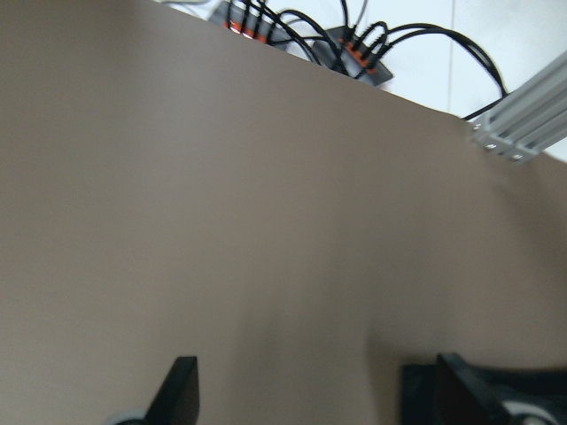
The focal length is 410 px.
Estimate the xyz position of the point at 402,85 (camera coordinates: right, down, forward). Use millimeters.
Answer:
(147, -161, 512)

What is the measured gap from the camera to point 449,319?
365mm

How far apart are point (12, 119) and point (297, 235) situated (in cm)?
20.3

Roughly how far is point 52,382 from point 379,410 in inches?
8.66

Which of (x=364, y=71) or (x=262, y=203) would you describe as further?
(x=364, y=71)

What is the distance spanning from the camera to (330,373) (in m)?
0.297

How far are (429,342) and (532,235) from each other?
193 mm

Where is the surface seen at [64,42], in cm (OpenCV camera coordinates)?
(-14.5, -11.4, 27.2)

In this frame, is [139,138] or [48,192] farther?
[139,138]

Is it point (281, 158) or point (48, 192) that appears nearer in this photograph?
point (48, 192)

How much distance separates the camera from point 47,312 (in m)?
0.234

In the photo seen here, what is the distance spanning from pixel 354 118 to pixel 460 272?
6.84 inches

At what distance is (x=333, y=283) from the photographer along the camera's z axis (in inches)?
12.73

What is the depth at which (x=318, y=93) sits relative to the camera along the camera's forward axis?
357mm

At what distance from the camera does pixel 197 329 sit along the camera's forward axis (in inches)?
10.62

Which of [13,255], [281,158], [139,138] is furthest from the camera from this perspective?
[281,158]

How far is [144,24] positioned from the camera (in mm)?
300

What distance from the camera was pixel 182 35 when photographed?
310 mm

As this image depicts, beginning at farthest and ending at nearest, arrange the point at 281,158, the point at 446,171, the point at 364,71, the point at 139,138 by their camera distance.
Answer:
the point at 364,71, the point at 446,171, the point at 281,158, the point at 139,138

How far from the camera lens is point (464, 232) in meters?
0.401

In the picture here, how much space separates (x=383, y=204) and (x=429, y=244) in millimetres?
59

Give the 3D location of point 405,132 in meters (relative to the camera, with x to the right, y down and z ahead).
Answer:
(0.117, -0.080, 0.398)

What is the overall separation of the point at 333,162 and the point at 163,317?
185 millimetres
